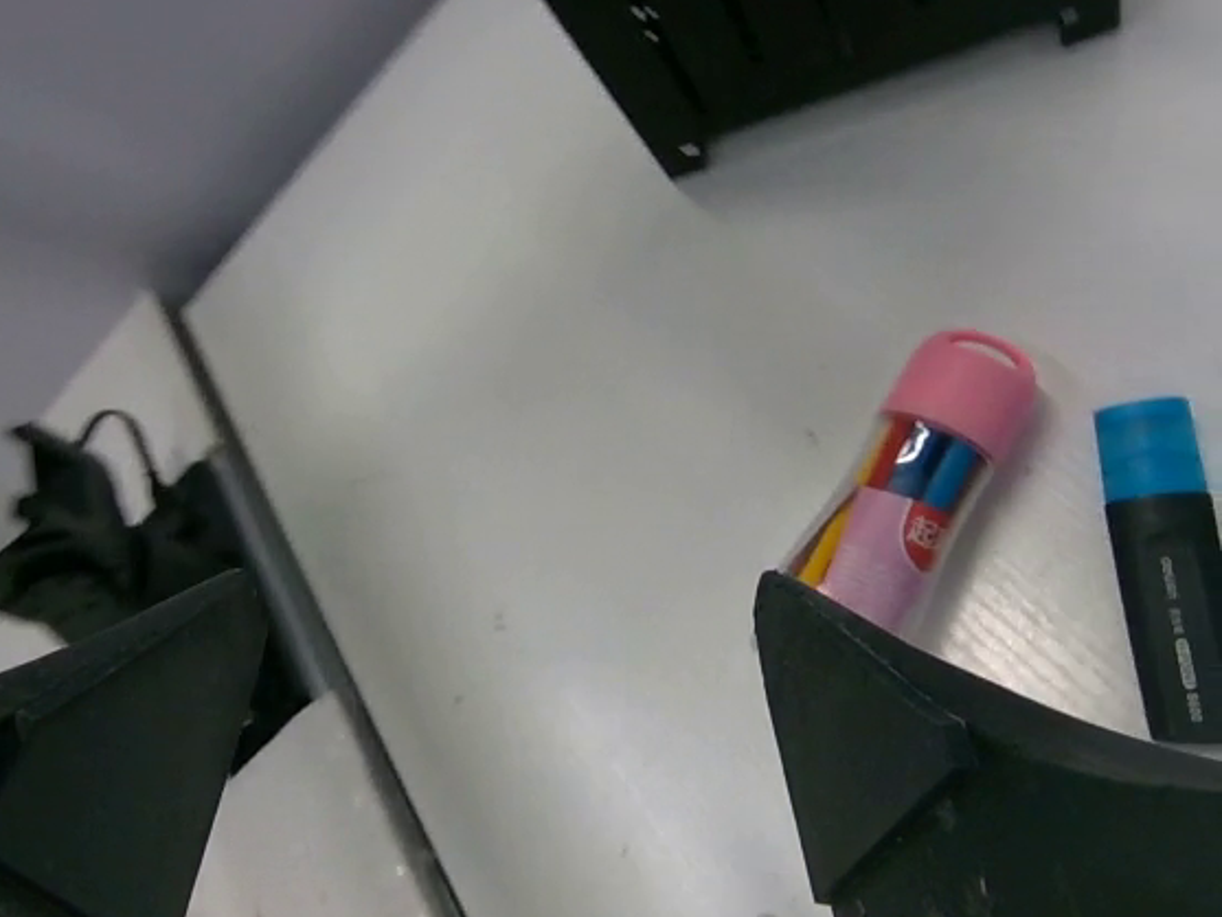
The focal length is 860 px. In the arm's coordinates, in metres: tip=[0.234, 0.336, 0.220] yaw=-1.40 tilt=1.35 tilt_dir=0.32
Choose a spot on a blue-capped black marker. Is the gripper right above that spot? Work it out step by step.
Blue-capped black marker: at (1161, 558)
Going straight down, the gripper lands at: (833, 738)
Offset right in the image ≈ 0.108 m
Offset up in the image ≈ 0.041 m
Image right, in the arm's axes = (cos(yaw), sin(yaw)) = (cos(-1.40), sin(-1.40)) = (0.170, -0.985)
Image up, in the arm's axes = (-sin(yaw), cos(yaw)) = (0.985, 0.170)
Move = offset right · image right + offset up · image up = 0.108 · (0.170, -0.985) + 0.041 · (0.985, 0.170) = (0.059, -0.099) m
Goal = tip + move = (0.234, 0.336) + (0.059, -0.099) = (0.293, 0.237) m
Distance to move = √(0.059² + (-0.099)²) = 0.115 m
Lined up (within 0.02 m)? 0.115 ≥ 0.02, so no
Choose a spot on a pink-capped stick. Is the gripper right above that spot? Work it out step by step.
Pink-capped stick: at (915, 479)
Going straight down, the gripper lands at: (833, 738)
Offset right in the image ≈ 0.047 m
Offset up in the image ≈ 0.073 m
Image right, in the arm's axes = (cos(yaw), sin(yaw)) = (cos(-1.40), sin(-1.40)) = (0.170, -0.985)
Image up, in the arm's axes = (-sin(yaw), cos(yaw)) = (0.985, 0.170)
Move = offset right · image right + offset up · image up = 0.047 · (0.170, -0.985) + 0.073 · (0.985, 0.170) = (0.080, -0.034) m
Goal = tip + move = (0.234, 0.336) + (0.080, -0.034) = (0.314, 0.302) m
Distance to move = √(0.080² + (-0.034)²) = 0.087 m
Lined up (within 0.02 m)? 0.087 ≥ 0.02, so no
